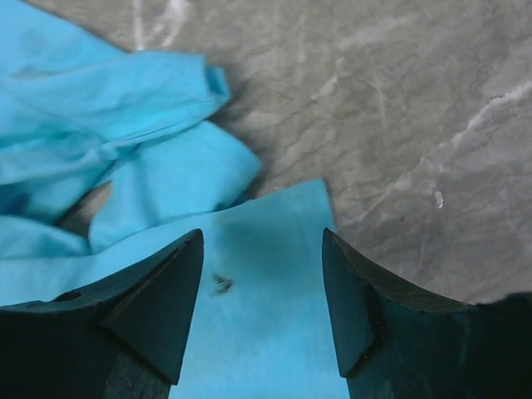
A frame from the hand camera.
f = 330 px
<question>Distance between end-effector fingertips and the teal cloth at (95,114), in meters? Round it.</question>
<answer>0.12</answer>
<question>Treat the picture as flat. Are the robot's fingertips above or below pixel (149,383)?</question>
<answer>above</answer>
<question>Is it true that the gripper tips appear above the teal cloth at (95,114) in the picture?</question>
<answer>no</answer>
